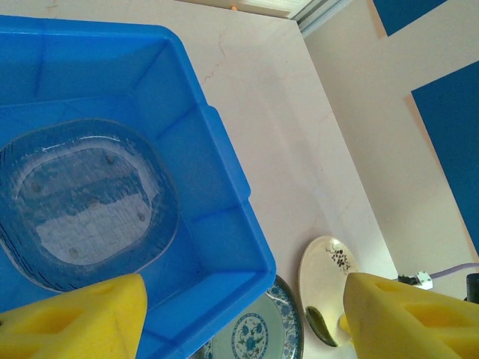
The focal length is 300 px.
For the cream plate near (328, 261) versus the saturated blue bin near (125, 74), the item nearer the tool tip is the saturated blue bin.
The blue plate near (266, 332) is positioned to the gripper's right.
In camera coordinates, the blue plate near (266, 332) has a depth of 35 cm.
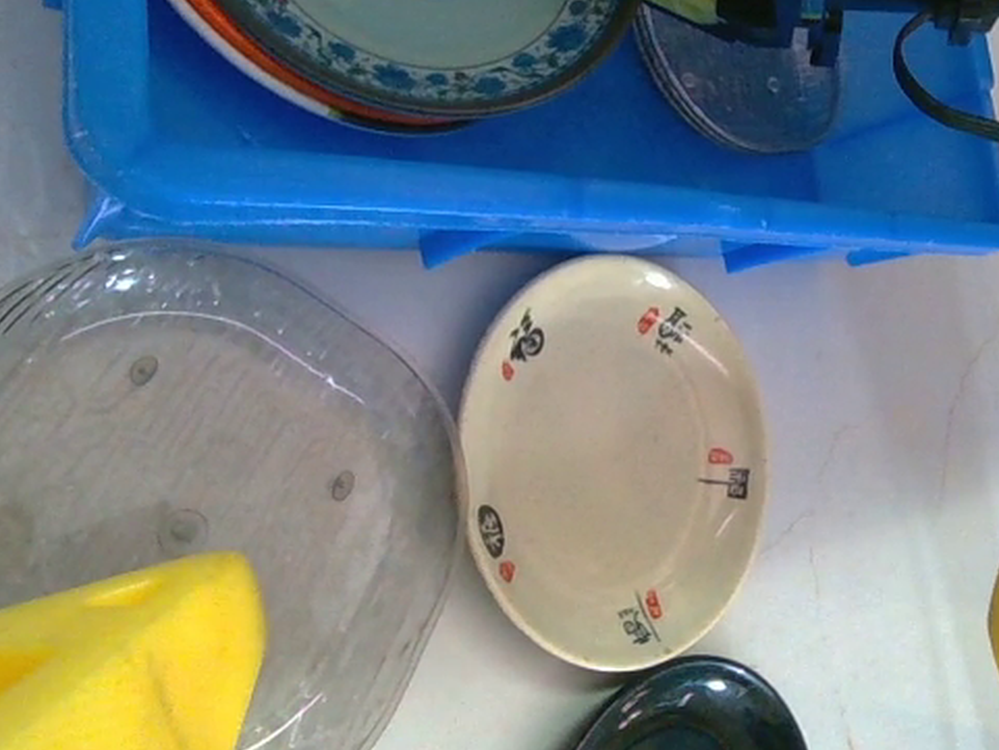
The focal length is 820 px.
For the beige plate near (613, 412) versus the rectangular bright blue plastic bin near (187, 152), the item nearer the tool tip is the rectangular bright blue plastic bin.
